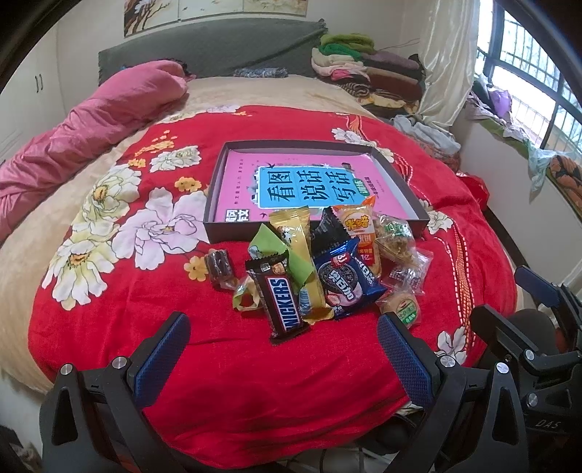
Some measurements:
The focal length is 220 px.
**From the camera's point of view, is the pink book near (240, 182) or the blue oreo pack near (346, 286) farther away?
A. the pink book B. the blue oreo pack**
A

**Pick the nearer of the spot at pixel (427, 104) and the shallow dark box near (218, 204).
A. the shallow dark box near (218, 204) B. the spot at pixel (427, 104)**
A

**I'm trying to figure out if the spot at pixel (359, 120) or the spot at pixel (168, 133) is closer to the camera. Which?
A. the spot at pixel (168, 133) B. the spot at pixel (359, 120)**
A

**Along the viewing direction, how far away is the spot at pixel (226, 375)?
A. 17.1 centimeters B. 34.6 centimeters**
A

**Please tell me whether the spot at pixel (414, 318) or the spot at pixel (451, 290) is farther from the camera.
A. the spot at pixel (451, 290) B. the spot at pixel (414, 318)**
A

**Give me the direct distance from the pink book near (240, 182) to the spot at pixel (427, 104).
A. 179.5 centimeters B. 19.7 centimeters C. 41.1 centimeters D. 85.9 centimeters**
A

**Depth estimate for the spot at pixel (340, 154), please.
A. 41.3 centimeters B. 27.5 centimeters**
A

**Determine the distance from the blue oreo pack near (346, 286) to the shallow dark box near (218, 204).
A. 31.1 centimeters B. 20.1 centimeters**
B

